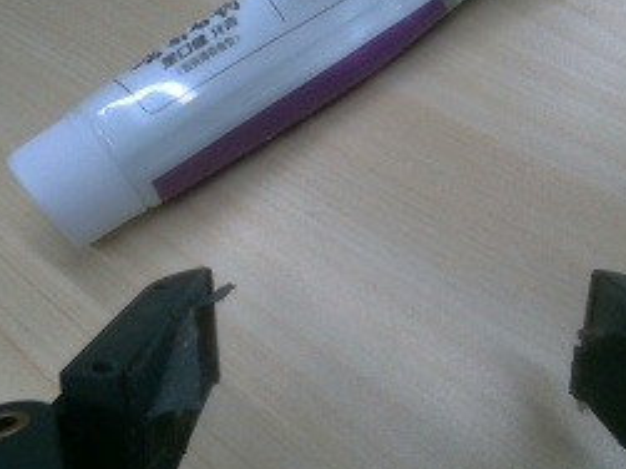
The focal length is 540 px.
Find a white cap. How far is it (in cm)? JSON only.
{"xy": [63, 168], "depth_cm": 12.4}
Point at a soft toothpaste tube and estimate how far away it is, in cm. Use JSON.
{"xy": [320, 23], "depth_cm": 14.5}
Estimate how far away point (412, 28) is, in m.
0.157
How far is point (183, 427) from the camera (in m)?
0.080
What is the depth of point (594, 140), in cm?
15.0
